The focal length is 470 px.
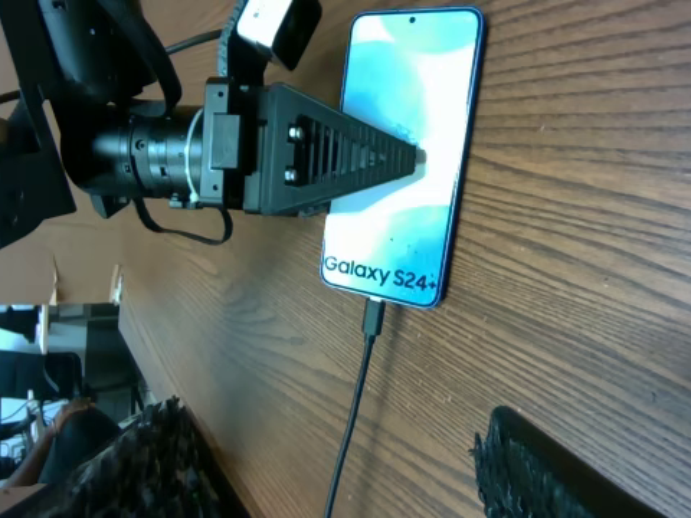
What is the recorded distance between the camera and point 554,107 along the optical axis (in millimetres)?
210

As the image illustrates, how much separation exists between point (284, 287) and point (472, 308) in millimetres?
194

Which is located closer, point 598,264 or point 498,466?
point 498,466

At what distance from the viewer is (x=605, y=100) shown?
0.192 metres

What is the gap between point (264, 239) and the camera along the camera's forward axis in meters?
0.428

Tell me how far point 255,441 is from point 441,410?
24.2cm

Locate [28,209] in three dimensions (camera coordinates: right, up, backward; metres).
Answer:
(-0.164, 0.026, -0.239)

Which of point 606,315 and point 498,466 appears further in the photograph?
point 606,315

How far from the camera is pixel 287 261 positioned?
39.7 cm

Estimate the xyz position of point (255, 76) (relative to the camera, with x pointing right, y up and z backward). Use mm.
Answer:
(-48, 98, -249)

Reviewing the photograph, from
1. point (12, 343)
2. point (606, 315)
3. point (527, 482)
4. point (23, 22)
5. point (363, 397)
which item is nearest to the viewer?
point (527, 482)

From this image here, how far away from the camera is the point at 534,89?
21.7cm

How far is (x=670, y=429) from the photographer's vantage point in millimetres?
174

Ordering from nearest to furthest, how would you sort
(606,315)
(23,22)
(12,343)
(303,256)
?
(606,315) < (23,22) < (303,256) < (12,343)

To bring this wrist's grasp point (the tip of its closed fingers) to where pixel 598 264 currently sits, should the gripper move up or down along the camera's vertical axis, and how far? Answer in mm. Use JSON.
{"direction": "up", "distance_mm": 32}

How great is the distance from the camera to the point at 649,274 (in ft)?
0.588

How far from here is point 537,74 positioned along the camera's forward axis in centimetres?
21.6

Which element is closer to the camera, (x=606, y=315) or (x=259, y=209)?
(x=606, y=315)

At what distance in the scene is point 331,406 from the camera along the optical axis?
343 millimetres

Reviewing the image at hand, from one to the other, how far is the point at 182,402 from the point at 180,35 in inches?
19.25

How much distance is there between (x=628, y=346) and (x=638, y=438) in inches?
1.41

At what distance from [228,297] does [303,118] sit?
0.299 metres

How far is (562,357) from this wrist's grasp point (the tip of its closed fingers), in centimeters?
14.8

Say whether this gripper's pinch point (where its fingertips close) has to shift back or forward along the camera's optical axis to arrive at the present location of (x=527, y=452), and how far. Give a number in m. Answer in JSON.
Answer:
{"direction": "back", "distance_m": 0.021}

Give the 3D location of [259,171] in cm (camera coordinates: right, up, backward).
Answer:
(-4.3, 4.3, -23.3)

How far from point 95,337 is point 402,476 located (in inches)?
125.40

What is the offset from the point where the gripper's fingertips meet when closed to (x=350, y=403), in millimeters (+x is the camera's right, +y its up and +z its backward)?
(4, -66, -230)
